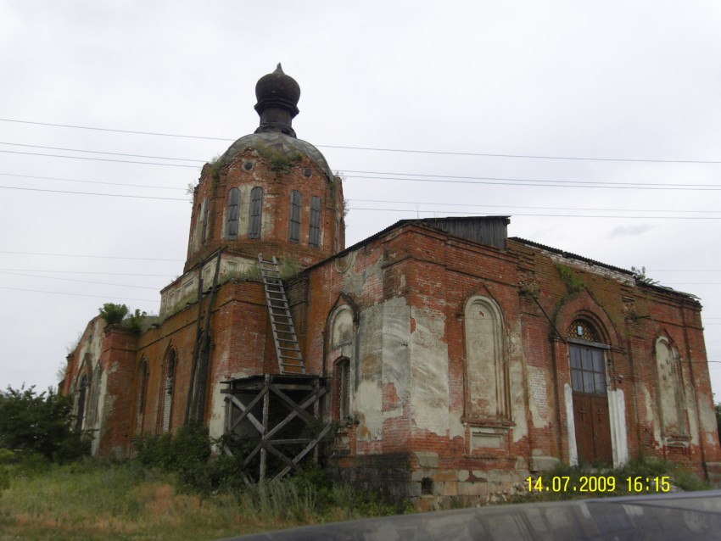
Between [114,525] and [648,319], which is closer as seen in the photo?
[114,525]

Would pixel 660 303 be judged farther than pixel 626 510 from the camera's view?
Yes

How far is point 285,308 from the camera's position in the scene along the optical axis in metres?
15.6

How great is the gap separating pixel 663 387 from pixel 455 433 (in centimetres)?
782

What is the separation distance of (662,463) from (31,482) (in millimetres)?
14926

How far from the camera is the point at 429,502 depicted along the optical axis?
1090 cm

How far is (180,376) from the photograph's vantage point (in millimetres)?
17094

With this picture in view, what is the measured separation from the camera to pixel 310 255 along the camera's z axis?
64.9 feet

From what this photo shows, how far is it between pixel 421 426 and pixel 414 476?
0.89 meters

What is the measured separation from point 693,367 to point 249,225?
13.6 metres

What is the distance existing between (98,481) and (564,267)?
1171 cm

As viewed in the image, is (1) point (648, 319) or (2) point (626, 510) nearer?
(2) point (626, 510)

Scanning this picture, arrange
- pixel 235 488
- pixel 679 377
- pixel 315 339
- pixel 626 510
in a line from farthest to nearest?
pixel 679 377 → pixel 315 339 → pixel 235 488 → pixel 626 510

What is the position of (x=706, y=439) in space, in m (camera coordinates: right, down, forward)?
(9.28, 4.54, 16.95)

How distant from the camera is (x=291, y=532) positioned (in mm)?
2381

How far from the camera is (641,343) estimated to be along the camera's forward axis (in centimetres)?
1639

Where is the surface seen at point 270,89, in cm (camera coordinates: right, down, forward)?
(-329, -660, 2300)

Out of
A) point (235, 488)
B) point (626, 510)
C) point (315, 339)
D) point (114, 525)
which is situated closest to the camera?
point (626, 510)

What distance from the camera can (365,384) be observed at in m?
12.4

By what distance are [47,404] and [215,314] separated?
25.8ft

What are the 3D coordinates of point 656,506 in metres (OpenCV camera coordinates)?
(1.21, 0.96, 2.58)

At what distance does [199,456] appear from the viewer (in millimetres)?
13930

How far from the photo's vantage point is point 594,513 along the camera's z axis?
2600 mm
